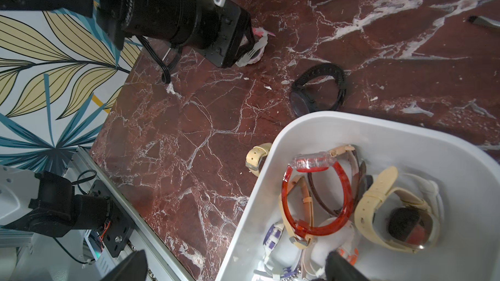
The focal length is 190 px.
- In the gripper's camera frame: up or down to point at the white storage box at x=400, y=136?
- Direction: up.
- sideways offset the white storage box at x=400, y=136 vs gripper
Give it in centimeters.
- About 14.0 cm right, I think.
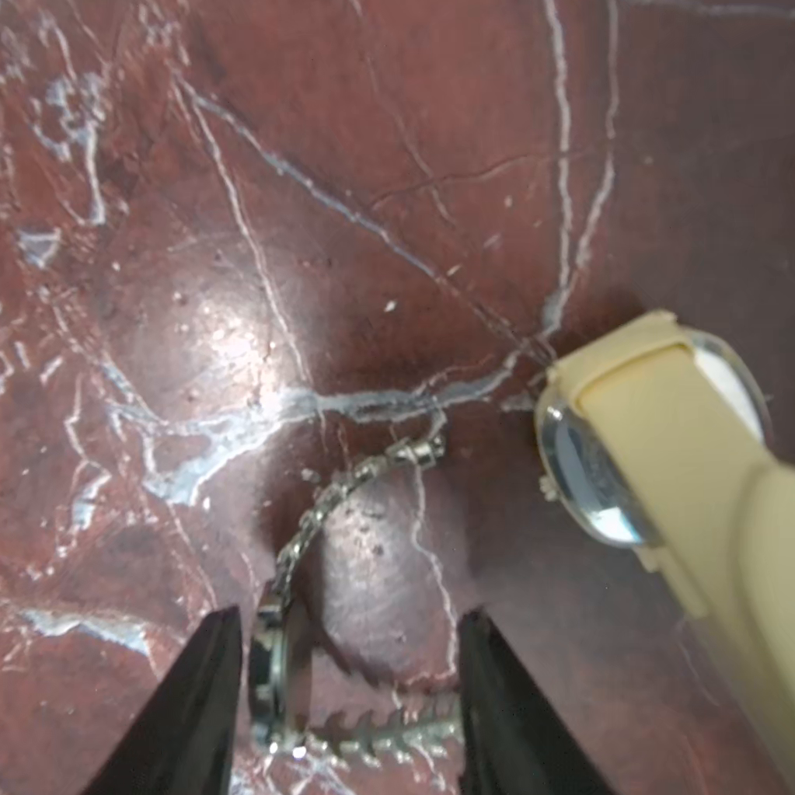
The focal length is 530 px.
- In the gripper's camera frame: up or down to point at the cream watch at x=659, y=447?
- Direction: up.
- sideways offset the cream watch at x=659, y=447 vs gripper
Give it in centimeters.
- About 4.1 cm right, I think.
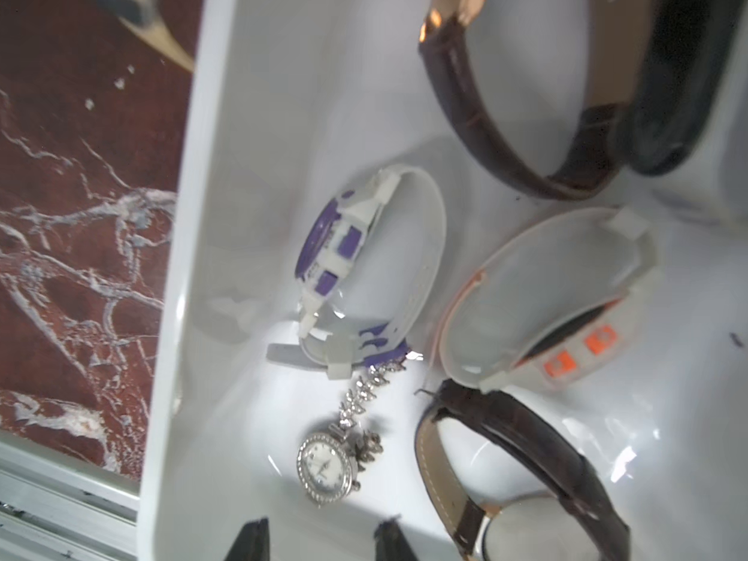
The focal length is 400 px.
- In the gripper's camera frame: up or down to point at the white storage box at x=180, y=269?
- Direction: up.
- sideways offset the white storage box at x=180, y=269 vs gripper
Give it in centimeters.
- About 3.0 cm left, I think.
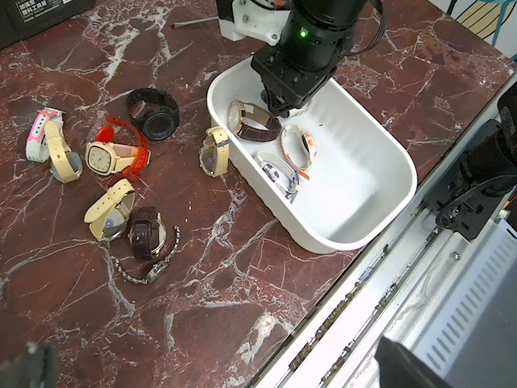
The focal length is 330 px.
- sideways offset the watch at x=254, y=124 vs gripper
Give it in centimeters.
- About 5.4 cm right, I think.
